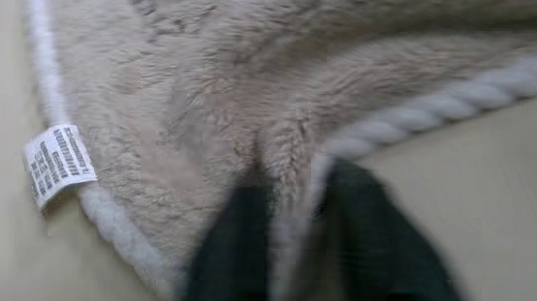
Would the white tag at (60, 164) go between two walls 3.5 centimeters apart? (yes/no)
Yes
